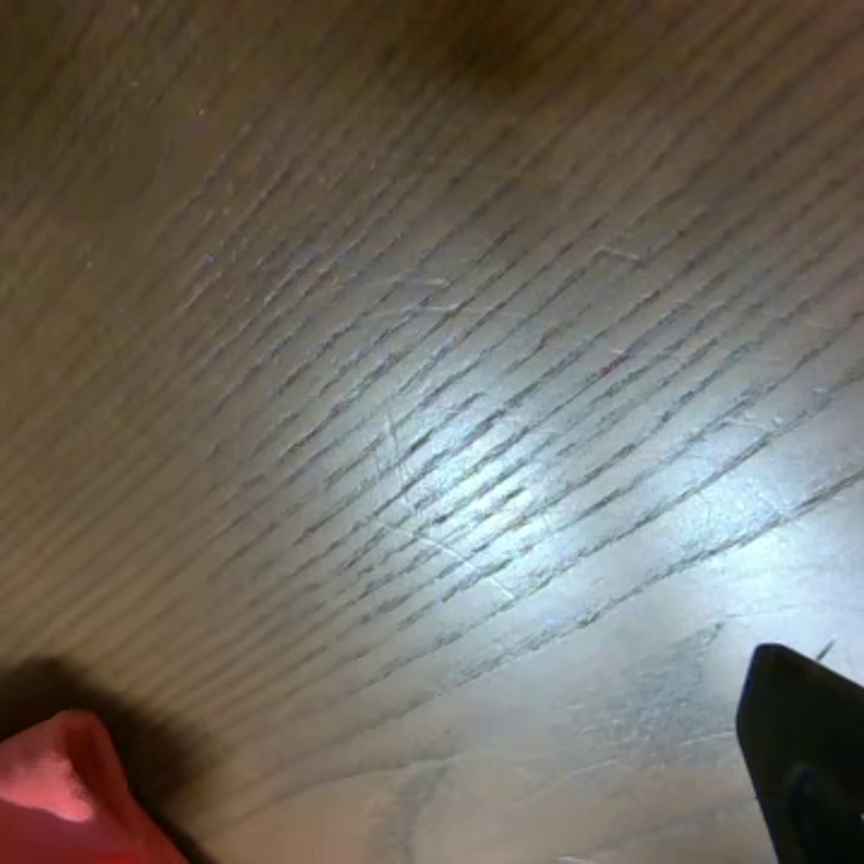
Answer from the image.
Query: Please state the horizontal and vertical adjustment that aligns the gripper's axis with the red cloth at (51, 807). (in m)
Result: left by 0.081 m, down by 0.108 m
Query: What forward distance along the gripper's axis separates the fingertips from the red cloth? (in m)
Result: around 0.075 m
